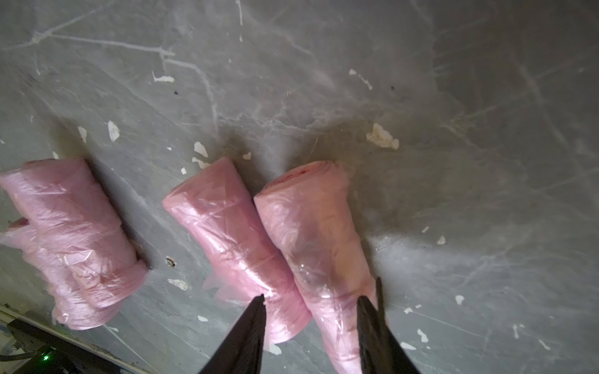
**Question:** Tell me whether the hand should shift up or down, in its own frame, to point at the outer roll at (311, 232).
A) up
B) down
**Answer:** A)

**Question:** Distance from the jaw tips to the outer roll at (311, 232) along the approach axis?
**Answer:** 1.2 cm

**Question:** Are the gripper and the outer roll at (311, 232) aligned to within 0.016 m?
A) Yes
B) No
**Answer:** B)

